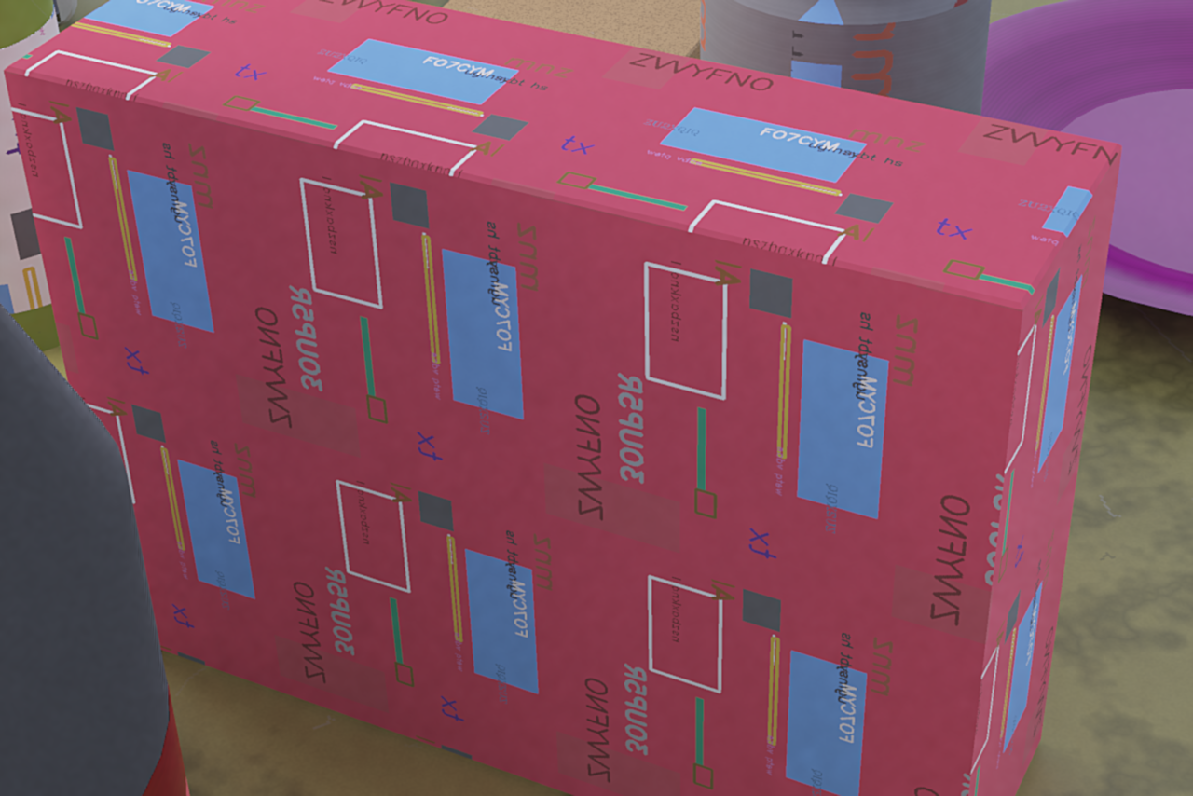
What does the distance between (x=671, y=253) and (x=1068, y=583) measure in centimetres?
19.7

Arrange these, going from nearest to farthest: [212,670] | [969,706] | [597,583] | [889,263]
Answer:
[889,263]
[969,706]
[597,583]
[212,670]

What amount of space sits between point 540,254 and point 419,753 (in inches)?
5.75

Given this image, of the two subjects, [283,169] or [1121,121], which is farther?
[1121,121]

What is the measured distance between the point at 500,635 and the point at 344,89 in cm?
12.1

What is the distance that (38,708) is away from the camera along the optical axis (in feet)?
0.800

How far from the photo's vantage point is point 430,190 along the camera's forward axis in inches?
15.50

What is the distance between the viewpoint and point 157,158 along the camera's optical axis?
1.386ft

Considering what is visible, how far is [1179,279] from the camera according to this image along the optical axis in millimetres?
624

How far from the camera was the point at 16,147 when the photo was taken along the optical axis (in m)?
0.585

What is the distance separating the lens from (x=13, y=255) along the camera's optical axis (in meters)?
0.601

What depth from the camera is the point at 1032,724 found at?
1.526 ft

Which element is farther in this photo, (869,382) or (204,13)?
(204,13)

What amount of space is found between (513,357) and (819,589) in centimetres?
7.4

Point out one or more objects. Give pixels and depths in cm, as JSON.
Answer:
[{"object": "box", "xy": [578, 388], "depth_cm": 40.4}]

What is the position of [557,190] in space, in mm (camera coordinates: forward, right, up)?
(383, -7, 38)

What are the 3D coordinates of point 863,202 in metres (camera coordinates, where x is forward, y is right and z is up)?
(0.376, 0.048, 0.035)

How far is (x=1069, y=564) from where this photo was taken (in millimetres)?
533
